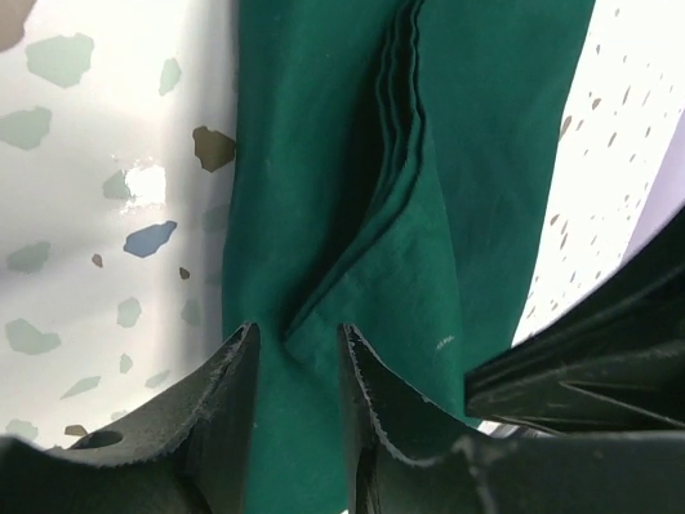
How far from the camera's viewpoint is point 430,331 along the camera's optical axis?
0.601 feet

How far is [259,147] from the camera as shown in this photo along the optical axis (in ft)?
0.538

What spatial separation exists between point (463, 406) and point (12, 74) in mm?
175

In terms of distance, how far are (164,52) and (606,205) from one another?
0.577m

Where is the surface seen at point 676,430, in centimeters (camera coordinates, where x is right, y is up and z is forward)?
(11.9, -6.2, 18.2)

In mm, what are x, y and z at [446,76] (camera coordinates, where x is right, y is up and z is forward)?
(48, 83, 230)

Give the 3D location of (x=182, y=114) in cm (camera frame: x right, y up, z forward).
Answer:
(-5.2, 4.7, 16.1)

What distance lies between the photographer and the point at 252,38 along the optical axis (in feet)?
0.508

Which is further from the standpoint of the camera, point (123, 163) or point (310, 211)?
point (310, 211)

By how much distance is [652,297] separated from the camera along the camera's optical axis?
176mm

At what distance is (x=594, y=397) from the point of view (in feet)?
0.610

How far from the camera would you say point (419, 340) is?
18.3 centimetres

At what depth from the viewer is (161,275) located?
0.593ft

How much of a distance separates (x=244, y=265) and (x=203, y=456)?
4.27 inches

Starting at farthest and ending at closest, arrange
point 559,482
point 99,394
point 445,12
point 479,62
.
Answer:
1. point 479,62
2. point 445,12
3. point 99,394
4. point 559,482

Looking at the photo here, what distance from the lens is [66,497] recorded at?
1.62 inches

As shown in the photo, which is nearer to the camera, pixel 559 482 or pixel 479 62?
pixel 559 482

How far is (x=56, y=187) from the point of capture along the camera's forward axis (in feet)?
0.464

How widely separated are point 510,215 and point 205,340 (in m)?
0.194

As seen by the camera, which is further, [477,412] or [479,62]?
[479,62]

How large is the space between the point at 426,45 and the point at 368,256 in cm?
9.8

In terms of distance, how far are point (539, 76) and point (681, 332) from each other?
17.8 cm

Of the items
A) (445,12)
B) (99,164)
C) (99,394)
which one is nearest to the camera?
(99,164)
